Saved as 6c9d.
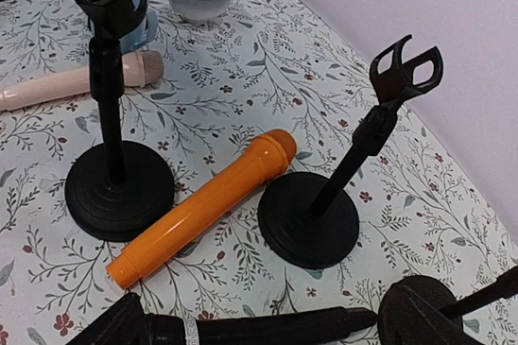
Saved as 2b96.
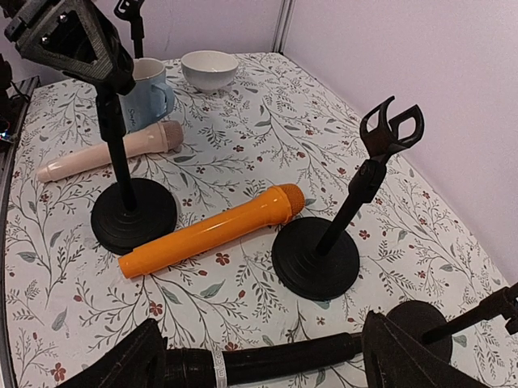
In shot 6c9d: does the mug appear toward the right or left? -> Left.
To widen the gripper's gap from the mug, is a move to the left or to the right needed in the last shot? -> Right.
